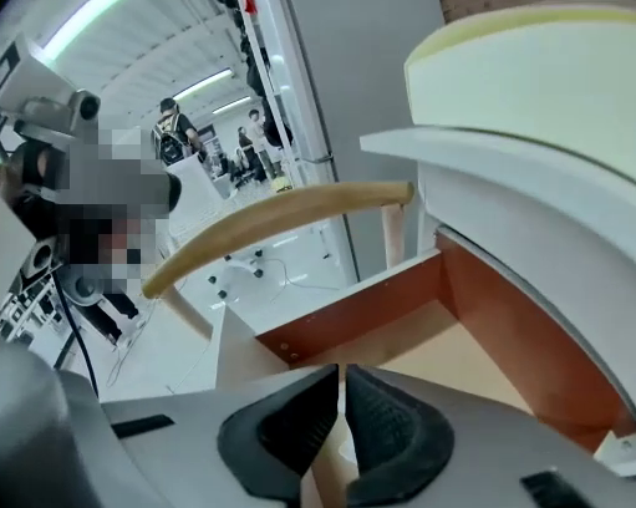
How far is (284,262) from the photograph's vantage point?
1472 mm

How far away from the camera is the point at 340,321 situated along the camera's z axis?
9.67 inches

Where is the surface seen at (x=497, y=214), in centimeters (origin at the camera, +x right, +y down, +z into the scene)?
(13.2, -3.3, 10.3)

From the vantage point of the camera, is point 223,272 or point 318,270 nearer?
point 318,270

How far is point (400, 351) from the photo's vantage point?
232mm

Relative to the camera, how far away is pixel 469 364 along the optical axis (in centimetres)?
17.6

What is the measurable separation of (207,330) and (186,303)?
2.36 inches

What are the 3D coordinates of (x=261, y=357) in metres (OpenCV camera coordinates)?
(-0.074, 0.130, 0.216)

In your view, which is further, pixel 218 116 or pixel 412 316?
pixel 218 116

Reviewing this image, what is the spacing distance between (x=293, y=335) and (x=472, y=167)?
253 mm

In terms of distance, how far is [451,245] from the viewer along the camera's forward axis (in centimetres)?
19.8

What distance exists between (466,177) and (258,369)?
28.6cm

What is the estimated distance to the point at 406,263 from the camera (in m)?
0.230

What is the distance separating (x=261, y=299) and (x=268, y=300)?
0.184 feet

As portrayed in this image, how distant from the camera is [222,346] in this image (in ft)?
0.526

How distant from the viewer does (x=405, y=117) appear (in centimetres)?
50.0

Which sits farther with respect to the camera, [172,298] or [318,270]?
[318,270]

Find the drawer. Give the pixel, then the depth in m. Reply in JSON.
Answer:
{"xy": [464, 343], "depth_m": 0.199}
